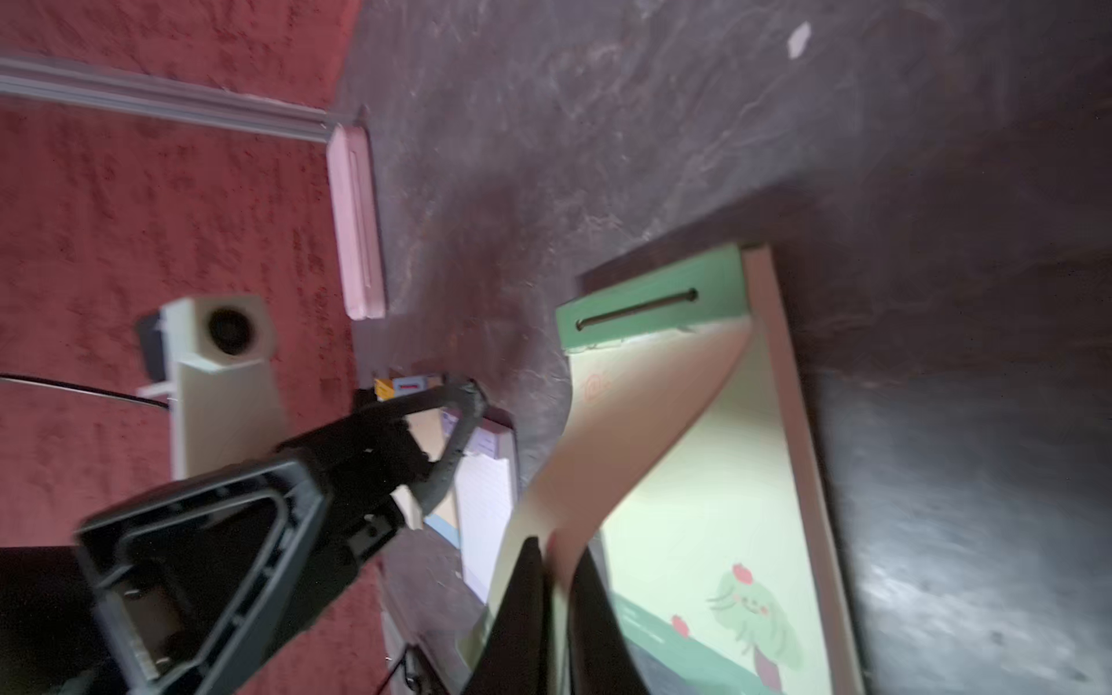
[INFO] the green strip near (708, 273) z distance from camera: 11.7 cm.
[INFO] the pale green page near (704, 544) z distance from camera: 14.1 cm.
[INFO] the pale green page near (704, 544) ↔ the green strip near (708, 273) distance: 9.1 cm.
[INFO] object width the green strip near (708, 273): 1.9 cm.
